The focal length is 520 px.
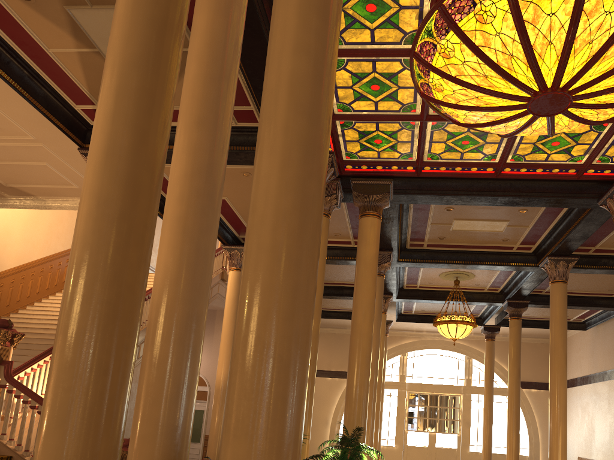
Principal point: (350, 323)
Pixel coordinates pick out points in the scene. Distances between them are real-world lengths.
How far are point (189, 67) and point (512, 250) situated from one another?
9678 millimetres

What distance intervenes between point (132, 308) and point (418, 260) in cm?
1032

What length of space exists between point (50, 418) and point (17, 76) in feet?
20.0

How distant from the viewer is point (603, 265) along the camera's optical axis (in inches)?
467

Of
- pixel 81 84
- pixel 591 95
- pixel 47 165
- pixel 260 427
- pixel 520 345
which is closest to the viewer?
pixel 260 427

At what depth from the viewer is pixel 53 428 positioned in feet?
7.19

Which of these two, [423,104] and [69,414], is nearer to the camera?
[69,414]

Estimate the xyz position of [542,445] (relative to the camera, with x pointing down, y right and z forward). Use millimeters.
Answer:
(5396, 8581, 22819)

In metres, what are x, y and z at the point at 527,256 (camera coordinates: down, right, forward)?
(-1.54, 4.12, 11.99)

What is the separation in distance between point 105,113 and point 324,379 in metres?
22.0

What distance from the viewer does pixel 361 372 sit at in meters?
7.75

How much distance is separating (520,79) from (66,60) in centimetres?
527

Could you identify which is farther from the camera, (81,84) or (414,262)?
(414,262)

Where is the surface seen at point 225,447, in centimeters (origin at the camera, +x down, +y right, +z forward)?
(52, -50, 216)

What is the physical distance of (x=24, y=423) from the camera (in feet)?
24.1

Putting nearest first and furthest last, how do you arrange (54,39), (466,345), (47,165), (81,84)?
(54,39) → (81,84) → (47,165) → (466,345)

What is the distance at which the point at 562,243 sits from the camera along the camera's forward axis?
10.4 metres

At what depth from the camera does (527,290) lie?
14.1 meters

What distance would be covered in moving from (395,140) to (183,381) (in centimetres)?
559

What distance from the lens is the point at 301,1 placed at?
2475 millimetres

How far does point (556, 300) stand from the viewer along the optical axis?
11.1m

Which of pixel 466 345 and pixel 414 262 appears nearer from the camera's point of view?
pixel 414 262

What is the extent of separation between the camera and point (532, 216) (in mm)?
9944
